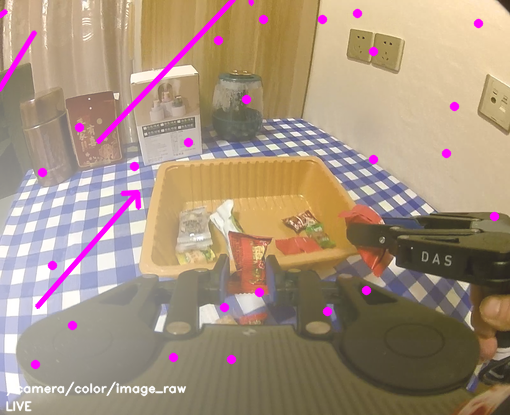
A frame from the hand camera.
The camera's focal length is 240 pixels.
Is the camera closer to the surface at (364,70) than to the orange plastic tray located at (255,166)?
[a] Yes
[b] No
b

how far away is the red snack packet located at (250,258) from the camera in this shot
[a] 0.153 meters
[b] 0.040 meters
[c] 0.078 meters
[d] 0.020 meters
a

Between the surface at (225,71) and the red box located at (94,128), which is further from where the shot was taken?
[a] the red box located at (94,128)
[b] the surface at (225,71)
b

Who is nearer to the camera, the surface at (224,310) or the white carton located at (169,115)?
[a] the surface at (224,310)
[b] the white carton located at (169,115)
a

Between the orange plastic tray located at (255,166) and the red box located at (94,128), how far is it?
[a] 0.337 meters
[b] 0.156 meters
a

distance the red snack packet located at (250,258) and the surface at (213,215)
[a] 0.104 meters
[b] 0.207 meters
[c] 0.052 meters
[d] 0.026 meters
b

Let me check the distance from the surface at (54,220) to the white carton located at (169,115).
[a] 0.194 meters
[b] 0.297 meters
b

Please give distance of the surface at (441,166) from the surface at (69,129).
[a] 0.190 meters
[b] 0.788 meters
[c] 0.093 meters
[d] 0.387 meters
b

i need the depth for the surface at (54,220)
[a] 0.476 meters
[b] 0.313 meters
b

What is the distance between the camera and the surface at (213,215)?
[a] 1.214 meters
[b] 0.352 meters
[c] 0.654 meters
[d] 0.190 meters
b

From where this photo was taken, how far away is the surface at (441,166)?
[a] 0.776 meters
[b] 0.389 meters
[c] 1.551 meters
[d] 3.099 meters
b

